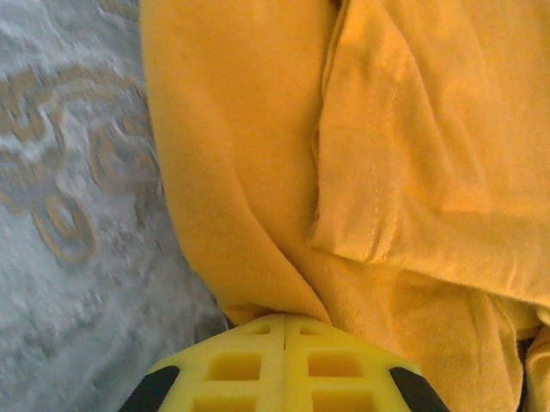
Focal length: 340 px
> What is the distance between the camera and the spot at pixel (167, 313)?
8.6 cm, roughly.
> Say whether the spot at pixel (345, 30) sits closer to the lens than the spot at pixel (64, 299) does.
nope
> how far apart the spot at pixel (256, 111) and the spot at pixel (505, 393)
It's about 11.7 cm.
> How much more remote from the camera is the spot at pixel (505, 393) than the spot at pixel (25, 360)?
The spot at pixel (505, 393) is farther by 3.1 cm.
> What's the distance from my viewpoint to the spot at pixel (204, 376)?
Its depth is about 6.2 cm.
